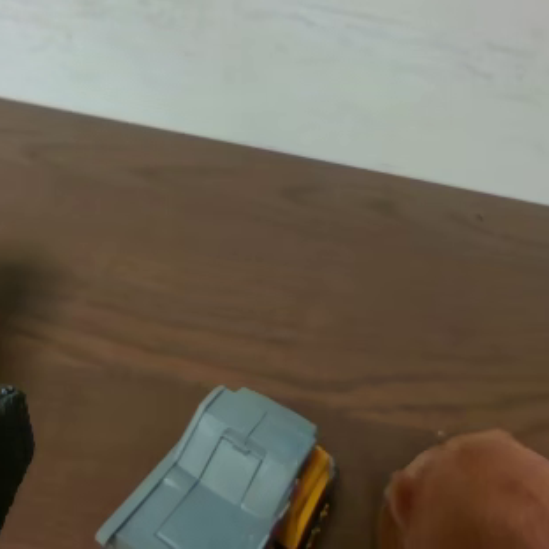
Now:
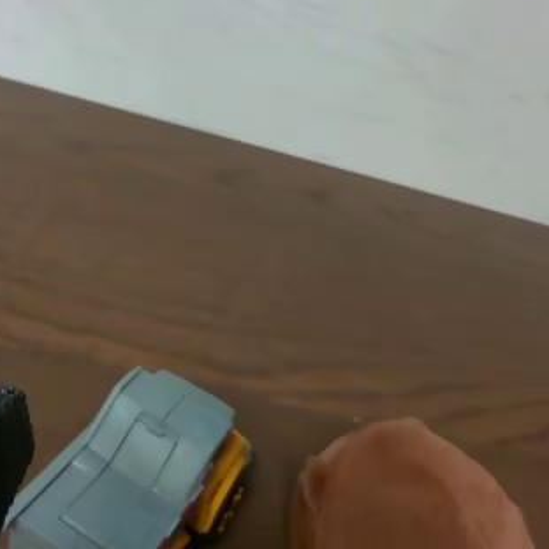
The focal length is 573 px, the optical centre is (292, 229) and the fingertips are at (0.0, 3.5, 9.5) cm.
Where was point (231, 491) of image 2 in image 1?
[317, 508]
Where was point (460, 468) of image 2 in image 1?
out of view
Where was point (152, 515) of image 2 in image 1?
[242, 532]
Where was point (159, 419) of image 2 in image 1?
[243, 437]
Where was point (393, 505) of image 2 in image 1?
[484, 521]
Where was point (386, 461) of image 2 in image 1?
[474, 476]
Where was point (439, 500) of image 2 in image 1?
[533, 516]
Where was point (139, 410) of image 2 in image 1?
[224, 428]
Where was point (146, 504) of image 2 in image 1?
[236, 520]
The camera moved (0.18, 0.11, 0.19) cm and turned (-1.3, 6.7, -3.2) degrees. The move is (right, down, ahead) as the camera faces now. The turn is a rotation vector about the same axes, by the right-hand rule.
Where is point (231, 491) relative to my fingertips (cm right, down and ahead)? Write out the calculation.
In image 1: (317, 508)
Lens distortion: small
With the camera's turn undone = (317, 508) rotated by (1.3, -6.7, 3.2) degrees = (235, 492)
Shift in x = 235 − 231 = 4 px, too small to triangulate
Estimated depth ≈ 23.4 cm
Right of the camera = (x − centre x) × depth ÷ focal length = (231 − 292) × 23.4 ÷ 573 = -2.5 cm
Down from the camera = (y − centre y) × depth ÷ focal length = (491 − 229) × 23.4 ÷ 573 = 10.7 cm
From the fingertips = (right, down, depth) − fingertips = (-2.5, 10.7, 23.4) − (0.0, 3.5, 9.5) = (-2.5, 7.2, 13.9) cm
Between the fingers? no
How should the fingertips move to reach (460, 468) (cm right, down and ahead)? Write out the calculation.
In image 1: out of view, so can't triangulate
Estimated depth ≈ 21.9 cm
Right of the camera = (x − centre x) × depth ÷ focal length = (460 − 292) × 21.9 ÷ 573 = 6.4 cm
Down from the camera = (y − centre y) × depth ÷ focal length = (468 − 229) × 21.9 ÷ 573 = 9.1 cm
From the fingertips = (right, down, depth) − fingertips = (6.4, 9.1, 21.9) − (0.0, 3.5, 9.5) = (6.4, 5.6, 12.4) cm
Between the fingers? no
